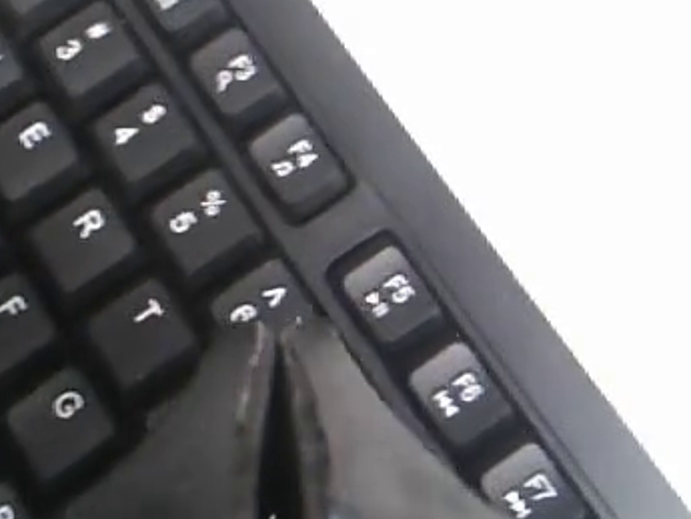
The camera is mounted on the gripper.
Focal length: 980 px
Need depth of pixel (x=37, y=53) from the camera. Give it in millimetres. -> Roughly 172mm from the viewpoint.
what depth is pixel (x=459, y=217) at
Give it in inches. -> I'd estimate 6.7in.
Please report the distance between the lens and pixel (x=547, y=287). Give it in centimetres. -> That's 18.8cm.
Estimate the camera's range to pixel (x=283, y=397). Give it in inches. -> Pixel (x=283, y=397) sits about 4.1in away.
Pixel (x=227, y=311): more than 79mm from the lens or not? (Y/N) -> Y.
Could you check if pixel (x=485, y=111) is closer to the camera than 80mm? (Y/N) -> N.
